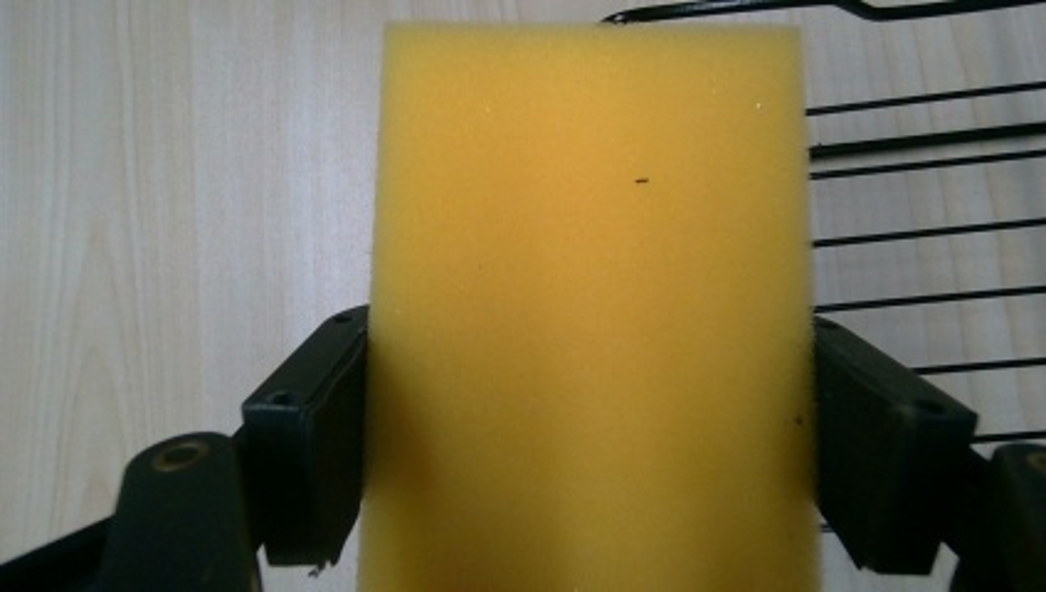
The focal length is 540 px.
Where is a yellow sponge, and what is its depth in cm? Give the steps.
Pixel: (590, 437)
Endpoints: (373, 308), (807, 308)
Span in the image = 807 − 373 = 434 px
Real span ≈ 6.7 cm
Distance = focal length × real span / span in the image = 540 × 6.7 / 434 = 8.3 cm
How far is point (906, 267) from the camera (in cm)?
16.9
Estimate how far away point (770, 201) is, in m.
0.083
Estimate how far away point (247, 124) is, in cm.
19.1
